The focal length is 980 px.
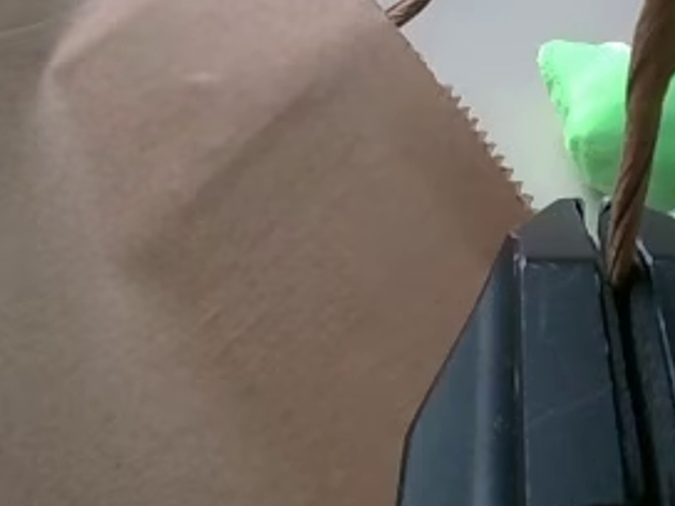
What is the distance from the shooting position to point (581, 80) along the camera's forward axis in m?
0.344

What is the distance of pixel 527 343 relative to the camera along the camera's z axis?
6.8 cm

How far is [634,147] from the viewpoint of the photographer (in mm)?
78

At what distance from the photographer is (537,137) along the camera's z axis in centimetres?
33.7

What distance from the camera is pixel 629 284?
0.245ft
